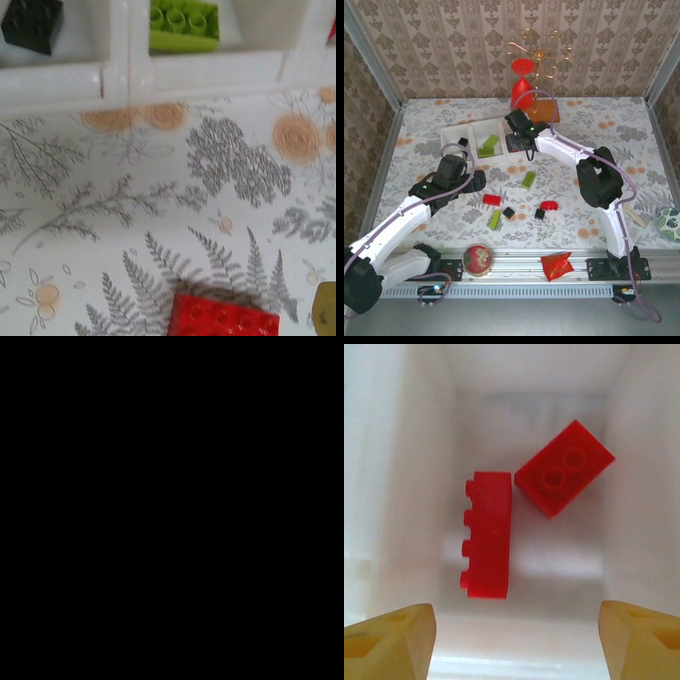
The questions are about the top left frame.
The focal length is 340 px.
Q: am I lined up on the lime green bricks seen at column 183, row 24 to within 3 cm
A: No.
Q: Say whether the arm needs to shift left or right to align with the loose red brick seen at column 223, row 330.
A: right
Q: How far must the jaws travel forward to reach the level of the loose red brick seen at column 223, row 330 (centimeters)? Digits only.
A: 7.0
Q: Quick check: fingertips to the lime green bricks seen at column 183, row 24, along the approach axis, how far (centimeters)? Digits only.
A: 19.1
